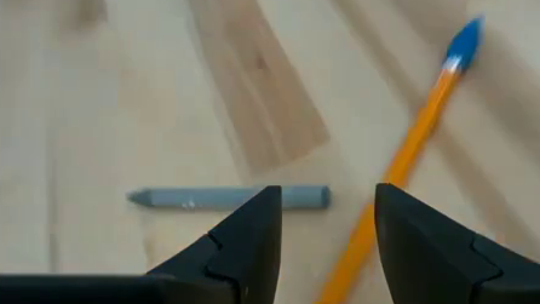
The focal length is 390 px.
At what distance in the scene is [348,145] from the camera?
161 mm

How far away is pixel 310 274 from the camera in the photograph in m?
0.141

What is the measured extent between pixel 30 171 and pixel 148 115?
0.066m

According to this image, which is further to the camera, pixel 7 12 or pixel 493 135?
pixel 7 12

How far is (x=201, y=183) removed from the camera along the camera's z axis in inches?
6.81

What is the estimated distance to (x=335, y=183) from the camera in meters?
0.155

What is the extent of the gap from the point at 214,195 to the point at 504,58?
0.135 meters

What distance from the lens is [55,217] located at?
0.187 meters

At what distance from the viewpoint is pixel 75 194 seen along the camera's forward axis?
190mm

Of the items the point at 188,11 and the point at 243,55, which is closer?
the point at 243,55

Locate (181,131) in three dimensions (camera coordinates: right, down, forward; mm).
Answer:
(-42, -10, 191)

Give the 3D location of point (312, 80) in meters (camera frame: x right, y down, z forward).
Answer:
(0.020, -0.034, 0.183)

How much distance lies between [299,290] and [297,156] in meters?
0.053

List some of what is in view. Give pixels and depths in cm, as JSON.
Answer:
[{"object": "short grey crayon-like stick", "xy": [228, 196], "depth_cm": 16.1}]

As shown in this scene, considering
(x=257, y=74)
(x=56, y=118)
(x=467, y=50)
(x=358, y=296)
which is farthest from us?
(x=56, y=118)

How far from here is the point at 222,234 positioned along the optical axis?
0.076 metres

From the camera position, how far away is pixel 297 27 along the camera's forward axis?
0.203 meters
